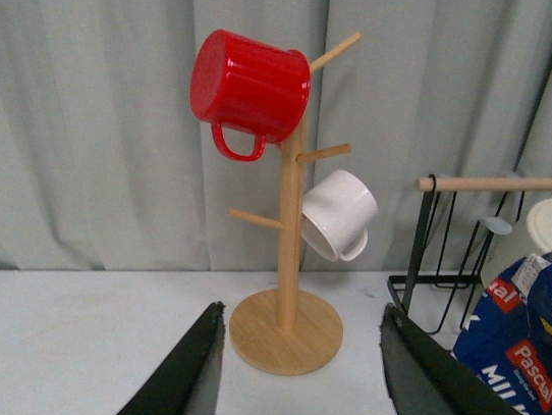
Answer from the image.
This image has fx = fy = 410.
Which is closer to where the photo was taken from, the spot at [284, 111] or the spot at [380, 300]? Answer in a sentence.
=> Checking the spot at [284, 111] against the spot at [380, 300], the one with less depth is the spot at [284, 111].
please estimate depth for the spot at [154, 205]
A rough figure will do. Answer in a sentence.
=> The spot at [154, 205] lies at roughly 0.47 meters from the camera.
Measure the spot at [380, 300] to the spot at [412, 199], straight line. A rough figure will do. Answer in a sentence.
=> The segment joining the spot at [380, 300] and the spot at [412, 199] has a length of 0.13 meters.
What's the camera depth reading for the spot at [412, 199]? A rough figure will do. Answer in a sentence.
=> From the lens, the spot at [412, 199] is about 0.48 meters away.
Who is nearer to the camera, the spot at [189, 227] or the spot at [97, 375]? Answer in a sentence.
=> Of the spot at [189, 227] and the spot at [97, 375], the camera is closer to the spot at [97, 375].
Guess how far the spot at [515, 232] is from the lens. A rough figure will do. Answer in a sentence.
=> Judging by eye, the spot at [515, 232] is 0.37 meters from the camera.
